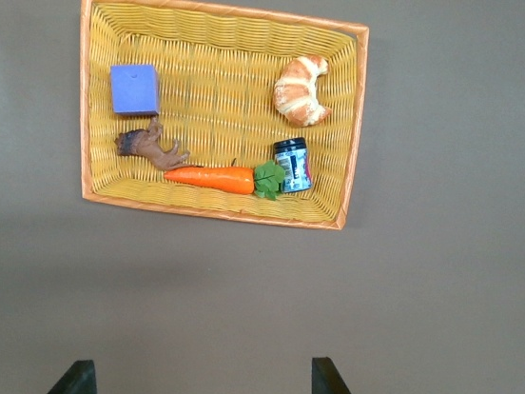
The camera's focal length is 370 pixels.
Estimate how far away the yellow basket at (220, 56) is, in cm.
51.9
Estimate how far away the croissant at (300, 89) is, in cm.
52.6
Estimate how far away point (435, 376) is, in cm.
65.3
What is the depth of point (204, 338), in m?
0.624
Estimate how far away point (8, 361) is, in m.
0.625
